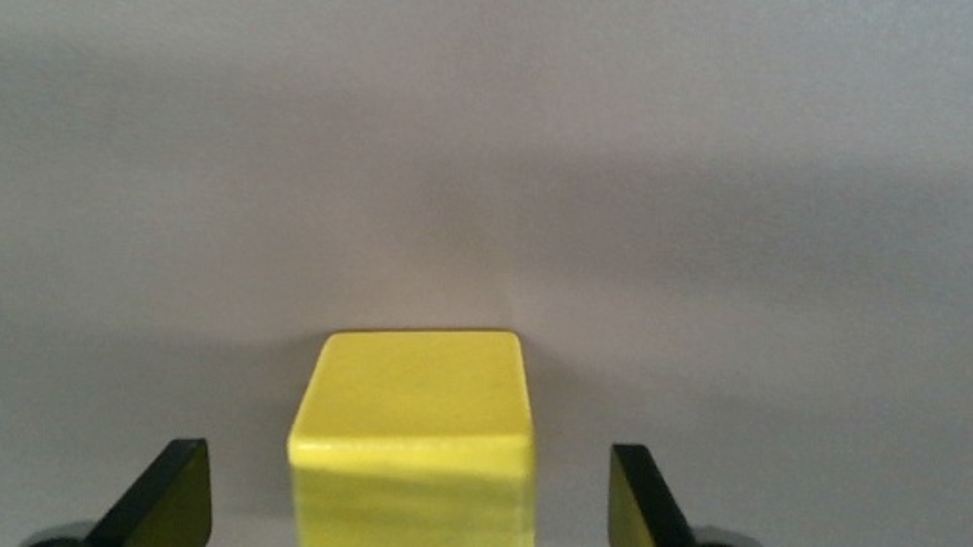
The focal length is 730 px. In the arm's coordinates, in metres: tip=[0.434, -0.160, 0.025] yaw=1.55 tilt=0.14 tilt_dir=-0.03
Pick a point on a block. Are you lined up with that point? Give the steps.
Block: at (415, 481)
Spot straight below the gripper: (416, 466)
Gap right in the picture ≈ 0.000 m
Gap up in the picture ≈ 0.003 m
Picture right, in the arm's axes = (cos(yaw), sin(yaw)) = (cos(1.55), sin(1.55)) = (0.021, 1.000)
Picture up, in the arm's axes = (-sin(yaw), cos(yaw)) = (-1.000, 0.021)
Move = gap right × picture right + gap up × picture up = 0.000 × (0.021, 1.000) + 0.003 × (-1.000, 0.021) = (-0.003, 0.000) m
New position = tip + move = (0.434, -0.160) + (-0.003, 0.000) = (0.431, -0.160) m
Distance to move = √((-0.003)² + 0.000²) = 0.003 m
Lined up (within 0.02 m)? 0.003 < 0.02, so yes
